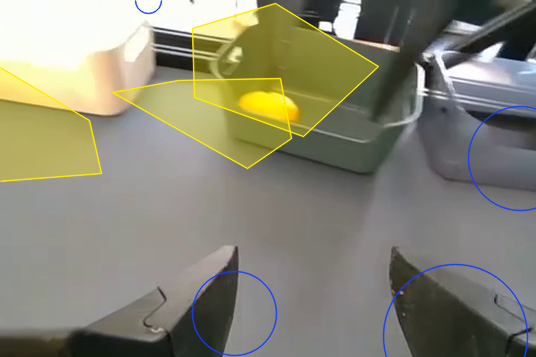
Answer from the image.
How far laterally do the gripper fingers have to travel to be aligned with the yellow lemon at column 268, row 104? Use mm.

23 millimetres to the left

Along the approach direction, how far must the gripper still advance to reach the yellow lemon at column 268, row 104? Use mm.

285 millimetres

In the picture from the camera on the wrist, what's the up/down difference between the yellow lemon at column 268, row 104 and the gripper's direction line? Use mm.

24 millimetres up

